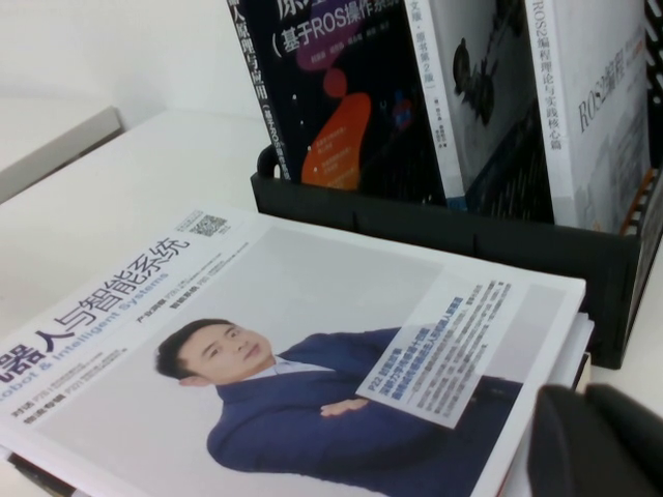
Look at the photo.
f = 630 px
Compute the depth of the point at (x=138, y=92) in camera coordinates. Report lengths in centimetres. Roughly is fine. 85 cm.
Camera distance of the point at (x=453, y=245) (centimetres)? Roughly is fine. 37 cm.
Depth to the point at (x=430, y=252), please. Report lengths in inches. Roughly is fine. 15 in.
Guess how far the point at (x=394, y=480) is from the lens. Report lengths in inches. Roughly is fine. 10 in.
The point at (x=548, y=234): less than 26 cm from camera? No.
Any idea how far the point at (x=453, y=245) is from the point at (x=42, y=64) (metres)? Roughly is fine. 0.78 m.
